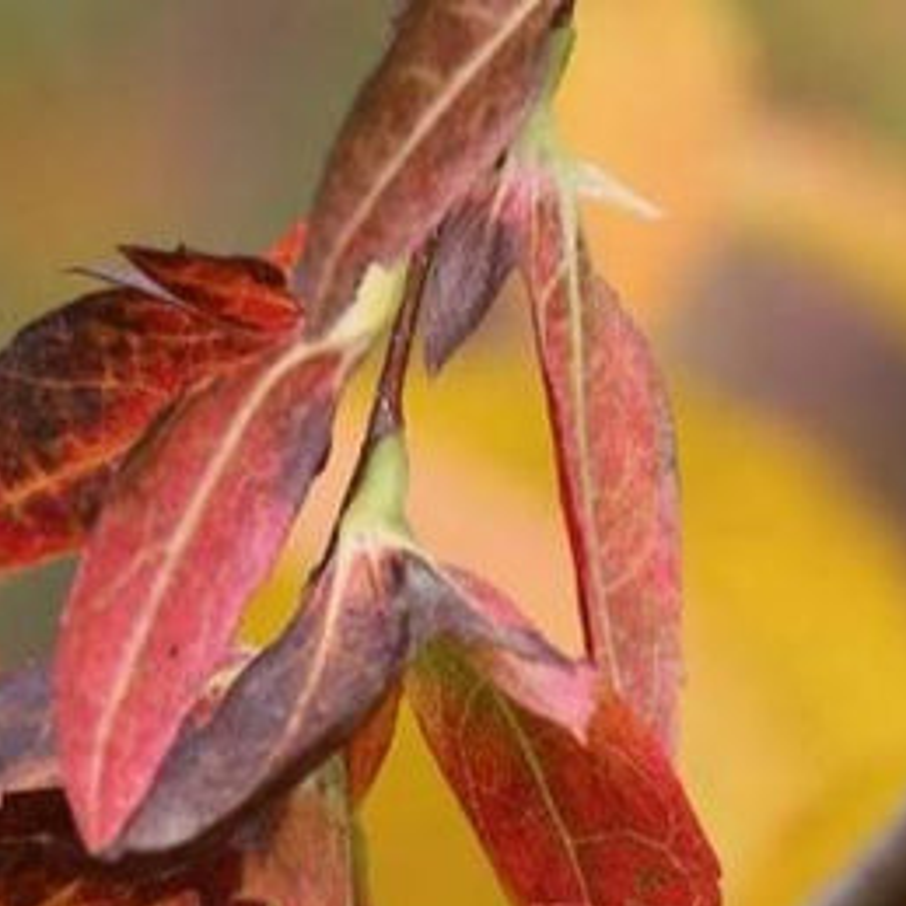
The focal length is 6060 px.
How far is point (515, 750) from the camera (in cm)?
40.3
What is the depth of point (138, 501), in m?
0.401
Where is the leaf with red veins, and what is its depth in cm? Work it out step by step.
Pixel: (606, 456)
Edge pixels: (550, 169), (669, 750)
Apparent size = √((669 - 550)² + (750 - 169)²) = 593 px
Real size ≈ 4.0 cm
Depth = focal length · real size / apparent size = 6060 · 4.0 / 593 = 40.9 cm
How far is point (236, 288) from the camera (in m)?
0.405
